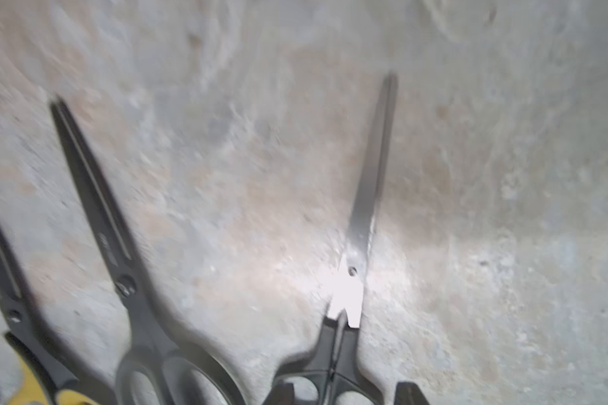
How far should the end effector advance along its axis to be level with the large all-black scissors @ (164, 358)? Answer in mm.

50

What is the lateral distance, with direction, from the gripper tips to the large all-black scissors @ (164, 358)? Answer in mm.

88 to the left

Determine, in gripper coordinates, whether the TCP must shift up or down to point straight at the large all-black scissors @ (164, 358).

down

